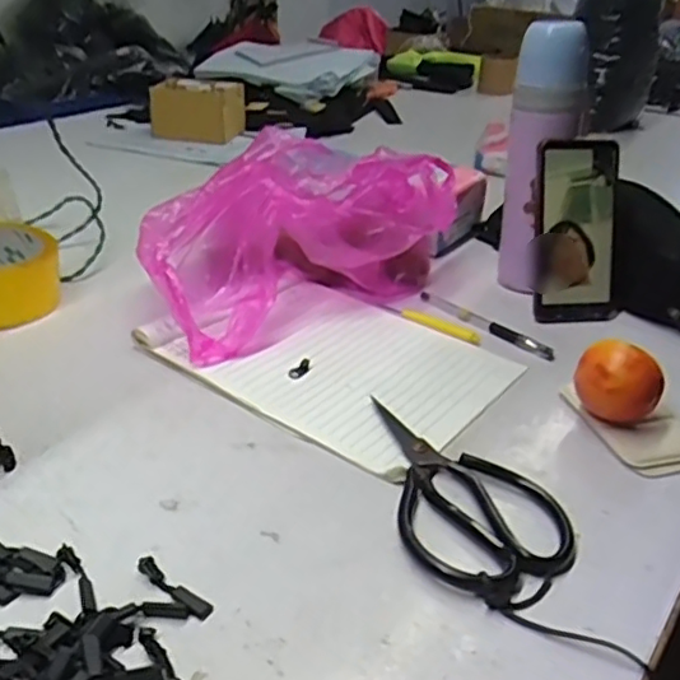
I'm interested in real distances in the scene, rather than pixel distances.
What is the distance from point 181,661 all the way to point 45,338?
36.3 centimetres

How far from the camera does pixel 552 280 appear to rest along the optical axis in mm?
645

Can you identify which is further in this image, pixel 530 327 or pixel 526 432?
pixel 530 327

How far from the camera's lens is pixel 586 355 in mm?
502

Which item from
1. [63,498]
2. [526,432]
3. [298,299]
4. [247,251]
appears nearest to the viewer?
[63,498]

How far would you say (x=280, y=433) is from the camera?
50.6 centimetres

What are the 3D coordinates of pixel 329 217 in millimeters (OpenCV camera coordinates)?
(-9, -107, 617)

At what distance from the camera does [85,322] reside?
2.142ft

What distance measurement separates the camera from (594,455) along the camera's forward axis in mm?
492

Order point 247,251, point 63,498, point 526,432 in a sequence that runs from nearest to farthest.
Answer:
1. point 63,498
2. point 526,432
3. point 247,251

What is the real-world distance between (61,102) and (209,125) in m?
1.295

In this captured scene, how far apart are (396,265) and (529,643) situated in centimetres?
41.0

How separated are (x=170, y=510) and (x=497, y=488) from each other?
0.682 feet

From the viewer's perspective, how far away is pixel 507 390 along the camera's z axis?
55.8 cm

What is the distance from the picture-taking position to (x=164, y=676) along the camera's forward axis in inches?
13.21

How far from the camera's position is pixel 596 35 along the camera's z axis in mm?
1287

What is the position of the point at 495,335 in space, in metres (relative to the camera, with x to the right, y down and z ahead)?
(0.139, -0.004, 0.631)

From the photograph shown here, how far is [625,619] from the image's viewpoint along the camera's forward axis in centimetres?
37.5

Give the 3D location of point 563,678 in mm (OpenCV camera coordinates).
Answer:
(109, 165, 346)

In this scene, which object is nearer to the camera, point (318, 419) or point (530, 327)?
point (318, 419)

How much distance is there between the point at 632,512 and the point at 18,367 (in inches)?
18.49

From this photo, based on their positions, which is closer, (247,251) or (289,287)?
(247,251)

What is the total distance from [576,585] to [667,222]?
41.7cm
